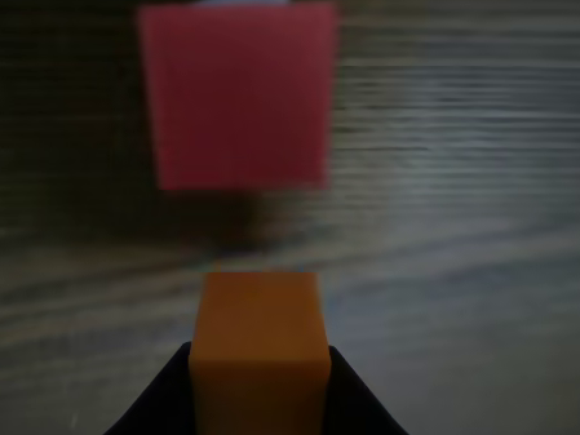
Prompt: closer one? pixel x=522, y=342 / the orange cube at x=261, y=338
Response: The orange cube at x=261, y=338 is closer to the camera.

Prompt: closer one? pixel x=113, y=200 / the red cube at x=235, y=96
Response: The red cube at x=235, y=96 is closer to the camera.

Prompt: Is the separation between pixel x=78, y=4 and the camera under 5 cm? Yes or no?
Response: No.

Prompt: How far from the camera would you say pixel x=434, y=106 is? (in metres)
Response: Looks like 0.114 m.

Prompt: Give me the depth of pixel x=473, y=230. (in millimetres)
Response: Close to 132 mm.

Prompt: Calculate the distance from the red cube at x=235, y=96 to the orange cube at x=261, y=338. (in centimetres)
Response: That's roughly 4.6 cm.

